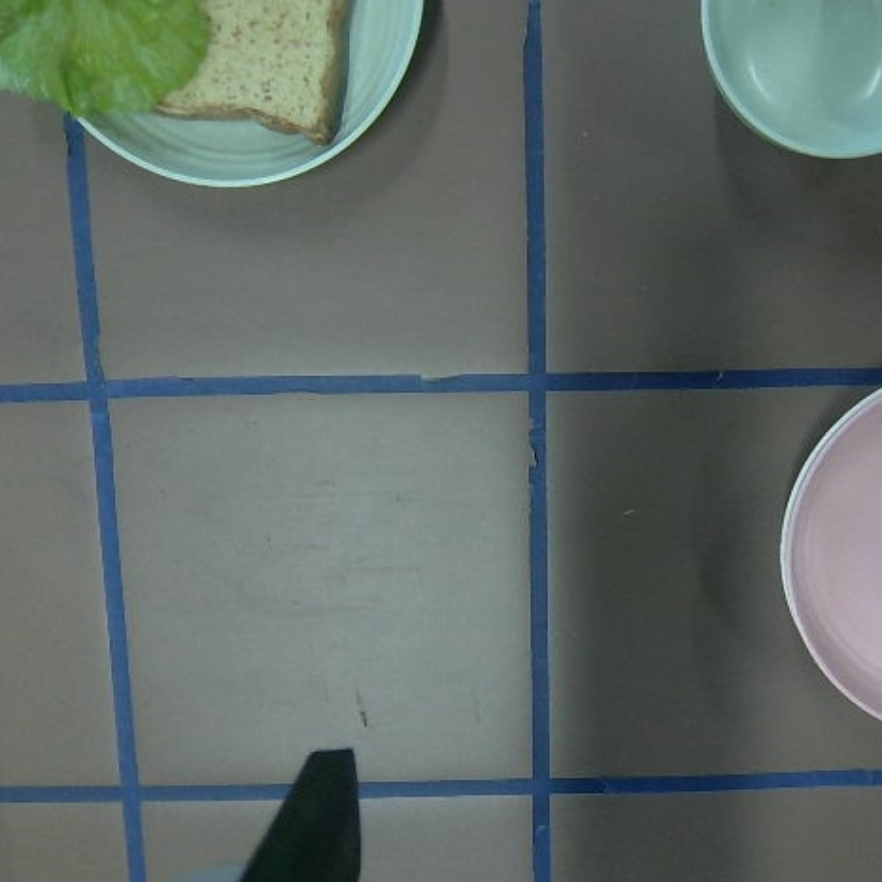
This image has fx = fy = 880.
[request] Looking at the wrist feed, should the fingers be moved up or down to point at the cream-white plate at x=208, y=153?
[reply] up
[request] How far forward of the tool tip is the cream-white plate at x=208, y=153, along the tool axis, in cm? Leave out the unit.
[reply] 31.4
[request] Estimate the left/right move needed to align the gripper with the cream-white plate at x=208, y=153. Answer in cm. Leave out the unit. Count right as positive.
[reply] -19.2
